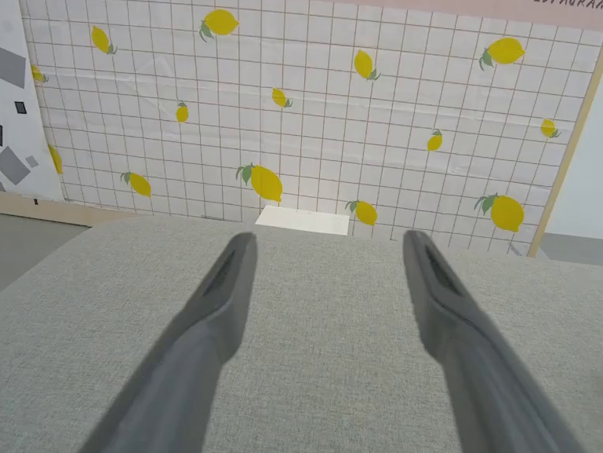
- Which is the closer of the two, the point at (x=506, y=283) or the panel @ (x=317, y=104)?
- The point at (x=506, y=283)
- Which is the closer of the two, the point at (x=596, y=373) or the point at (x=589, y=204)?
- The point at (x=596, y=373)
- Which is the closer of the two, the point at (x=560, y=96) or the point at (x=69, y=161)?
- The point at (x=560, y=96)
